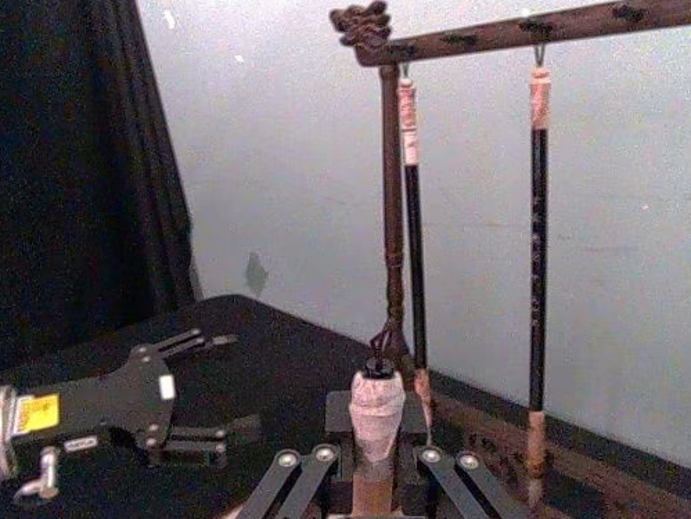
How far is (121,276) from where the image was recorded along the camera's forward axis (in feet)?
3.17

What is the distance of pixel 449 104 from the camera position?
509 mm

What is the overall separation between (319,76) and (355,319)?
1.000ft

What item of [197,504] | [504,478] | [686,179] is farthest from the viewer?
[197,504]

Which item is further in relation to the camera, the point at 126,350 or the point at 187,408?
the point at 126,350

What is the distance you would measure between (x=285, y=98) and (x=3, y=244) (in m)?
0.51

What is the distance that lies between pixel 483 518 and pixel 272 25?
25.80 inches

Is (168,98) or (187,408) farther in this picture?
(168,98)

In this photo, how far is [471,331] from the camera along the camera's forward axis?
57.0 centimetres

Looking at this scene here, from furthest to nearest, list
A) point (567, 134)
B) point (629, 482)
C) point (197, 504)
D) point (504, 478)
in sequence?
point (197, 504)
point (567, 134)
point (504, 478)
point (629, 482)

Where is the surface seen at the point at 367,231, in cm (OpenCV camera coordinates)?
(2.6, -3.3, 64.6)

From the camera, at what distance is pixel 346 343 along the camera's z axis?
708 millimetres

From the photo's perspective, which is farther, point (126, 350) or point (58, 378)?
point (126, 350)

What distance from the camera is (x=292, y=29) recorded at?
635 millimetres

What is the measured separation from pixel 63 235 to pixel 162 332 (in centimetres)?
26.6

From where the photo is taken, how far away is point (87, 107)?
0.88m

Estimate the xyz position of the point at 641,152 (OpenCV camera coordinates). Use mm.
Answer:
(220, -79, 397)

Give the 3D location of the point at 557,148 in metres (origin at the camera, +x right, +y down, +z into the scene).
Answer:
(0.175, -0.092, 0.444)

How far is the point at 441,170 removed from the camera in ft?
1.77

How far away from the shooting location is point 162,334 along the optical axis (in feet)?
2.58

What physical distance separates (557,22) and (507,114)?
0.23 metres

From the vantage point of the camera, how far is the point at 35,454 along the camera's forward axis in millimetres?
339

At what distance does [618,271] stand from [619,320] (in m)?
0.04
